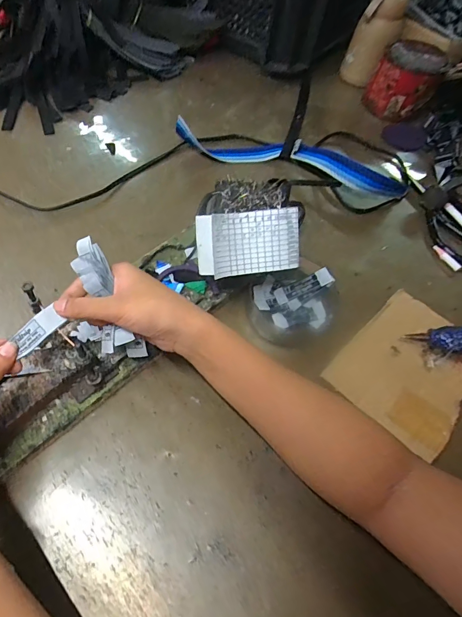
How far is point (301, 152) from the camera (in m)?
0.54
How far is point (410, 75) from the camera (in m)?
0.60
